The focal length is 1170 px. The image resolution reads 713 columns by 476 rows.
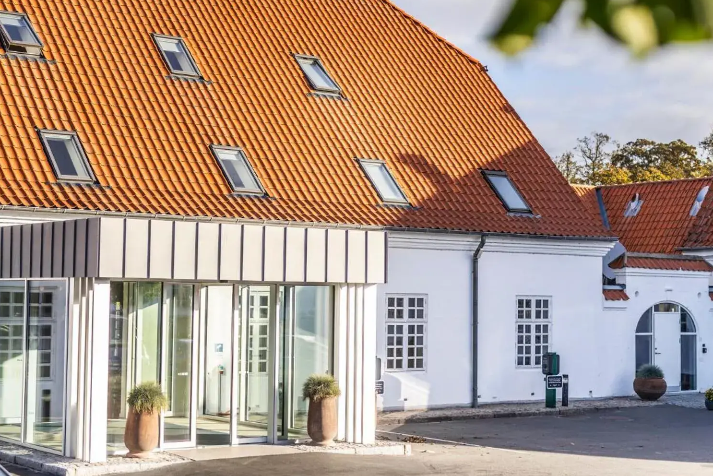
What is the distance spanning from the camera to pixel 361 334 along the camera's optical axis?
1873 centimetres

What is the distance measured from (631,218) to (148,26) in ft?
61.7

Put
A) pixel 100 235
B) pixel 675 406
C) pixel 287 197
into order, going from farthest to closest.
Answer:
pixel 675 406
pixel 287 197
pixel 100 235

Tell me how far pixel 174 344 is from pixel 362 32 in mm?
13118

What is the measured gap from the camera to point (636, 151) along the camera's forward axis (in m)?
66.1

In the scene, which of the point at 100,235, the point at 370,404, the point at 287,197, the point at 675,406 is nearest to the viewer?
the point at 100,235

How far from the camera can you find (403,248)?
24324mm

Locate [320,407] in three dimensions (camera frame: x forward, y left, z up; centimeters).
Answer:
(1802, 56, -260)

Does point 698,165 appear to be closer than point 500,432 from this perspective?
No

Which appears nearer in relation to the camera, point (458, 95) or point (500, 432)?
point (500, 432)

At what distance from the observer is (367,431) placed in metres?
18.5

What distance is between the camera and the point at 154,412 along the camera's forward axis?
16.4m

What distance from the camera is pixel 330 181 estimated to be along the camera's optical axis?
77.3ft

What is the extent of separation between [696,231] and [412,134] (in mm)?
10924

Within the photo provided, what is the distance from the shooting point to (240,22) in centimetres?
2604

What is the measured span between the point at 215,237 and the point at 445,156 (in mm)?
10337

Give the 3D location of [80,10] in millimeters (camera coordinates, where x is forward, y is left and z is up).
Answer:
(23590, 5596, 4611)

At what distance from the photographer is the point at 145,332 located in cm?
1702

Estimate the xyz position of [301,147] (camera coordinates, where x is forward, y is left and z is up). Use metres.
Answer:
(23.84, 1.13, 1.86)

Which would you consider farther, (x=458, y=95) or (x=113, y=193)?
(x=458, y=95)

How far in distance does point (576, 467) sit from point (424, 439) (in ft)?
12.4

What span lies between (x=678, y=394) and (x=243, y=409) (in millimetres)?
15294

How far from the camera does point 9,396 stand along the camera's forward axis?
1780 centimetres
